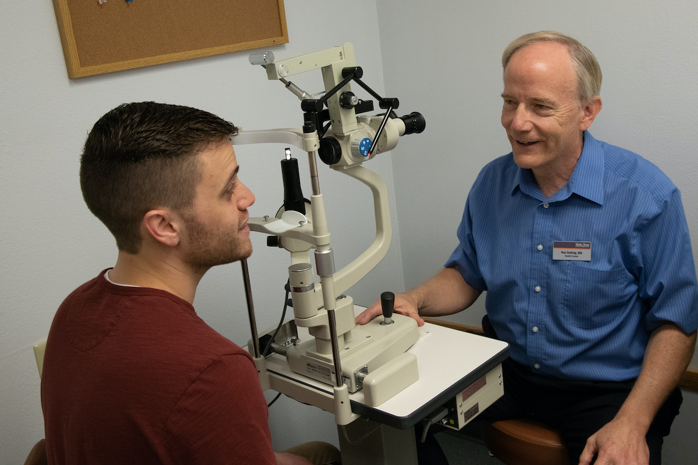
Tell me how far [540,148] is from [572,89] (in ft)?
0.56

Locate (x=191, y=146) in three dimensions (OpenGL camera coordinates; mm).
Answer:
(-286, 155, -1054)

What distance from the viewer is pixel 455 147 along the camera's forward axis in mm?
2426

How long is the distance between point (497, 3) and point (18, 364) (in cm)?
195

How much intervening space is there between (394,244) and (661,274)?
140 cm

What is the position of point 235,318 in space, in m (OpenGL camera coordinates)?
(-0.40, -0.30, -2.03)

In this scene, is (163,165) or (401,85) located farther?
(401,85)

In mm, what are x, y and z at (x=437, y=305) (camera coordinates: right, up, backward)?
(275, -228, -1819)

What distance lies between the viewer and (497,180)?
1799 mm

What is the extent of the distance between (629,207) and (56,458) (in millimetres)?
1412

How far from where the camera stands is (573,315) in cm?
160

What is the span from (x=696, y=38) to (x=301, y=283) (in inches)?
57.5

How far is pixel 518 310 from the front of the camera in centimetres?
167

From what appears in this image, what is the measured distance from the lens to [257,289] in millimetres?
2131

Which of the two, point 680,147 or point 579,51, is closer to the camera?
point 579,51

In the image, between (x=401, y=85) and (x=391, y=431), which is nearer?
(x=391, y=431)

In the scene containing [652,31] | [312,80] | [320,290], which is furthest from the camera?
[312,80]

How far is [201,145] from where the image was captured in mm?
1068

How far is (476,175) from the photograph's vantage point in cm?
241

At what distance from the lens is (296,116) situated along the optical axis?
219cm

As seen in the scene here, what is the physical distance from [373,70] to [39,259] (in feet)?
5.07

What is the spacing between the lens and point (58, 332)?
1035 mm

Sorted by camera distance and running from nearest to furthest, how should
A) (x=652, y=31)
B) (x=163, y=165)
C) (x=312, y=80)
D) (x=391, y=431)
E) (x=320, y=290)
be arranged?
(x=163, y=165)
(x=320, y=290)
(x=391, y=431)
(x=652, y=31)
(x=312, y=80)
